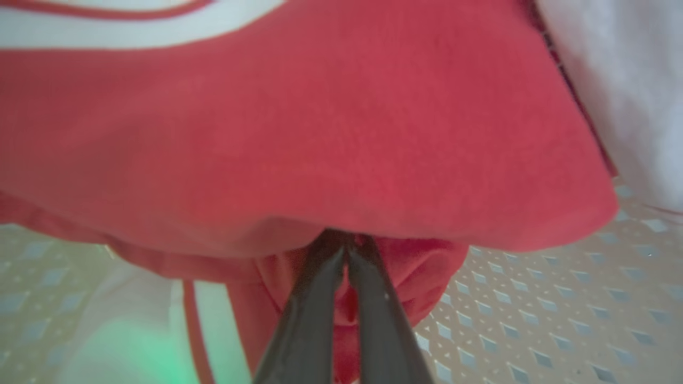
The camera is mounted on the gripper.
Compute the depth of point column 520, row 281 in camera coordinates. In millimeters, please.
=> Around 261 millimeters
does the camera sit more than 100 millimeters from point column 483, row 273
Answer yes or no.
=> Yes
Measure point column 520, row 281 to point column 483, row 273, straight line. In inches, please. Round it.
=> Around 2 inches
